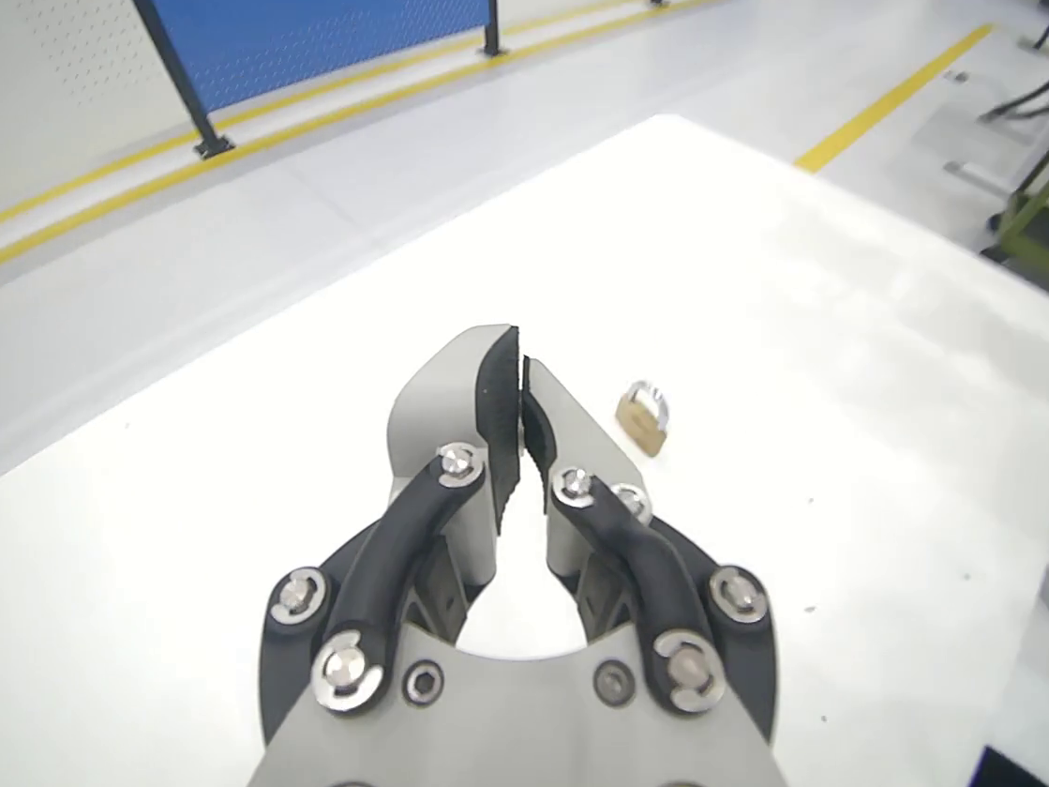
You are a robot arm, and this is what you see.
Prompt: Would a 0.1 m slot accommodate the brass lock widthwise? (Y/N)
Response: Y

